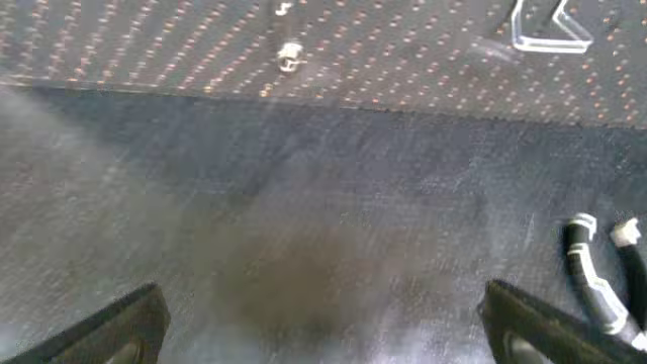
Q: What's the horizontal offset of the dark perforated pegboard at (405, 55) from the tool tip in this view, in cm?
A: Right 5.7 cm
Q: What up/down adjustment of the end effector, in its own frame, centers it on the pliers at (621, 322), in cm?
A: Down 11.8 cm
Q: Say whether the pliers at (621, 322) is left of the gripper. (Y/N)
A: N
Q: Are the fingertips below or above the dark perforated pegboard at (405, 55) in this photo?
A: Below
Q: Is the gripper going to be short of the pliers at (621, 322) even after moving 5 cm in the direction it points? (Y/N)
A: Y
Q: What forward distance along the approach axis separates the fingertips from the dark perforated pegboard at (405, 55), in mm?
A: 213 mm
